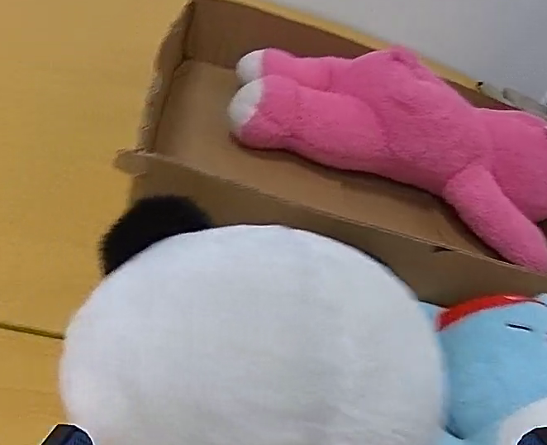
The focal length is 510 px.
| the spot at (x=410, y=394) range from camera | 17.8 centimetres |
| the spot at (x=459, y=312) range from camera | 28.7 centimetres |
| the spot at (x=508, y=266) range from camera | 31.7 centimetres |
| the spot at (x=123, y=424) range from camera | 15.9 centimetres |
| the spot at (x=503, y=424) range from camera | 22.2 centimetres |
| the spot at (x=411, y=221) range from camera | 45.7 centimetres |
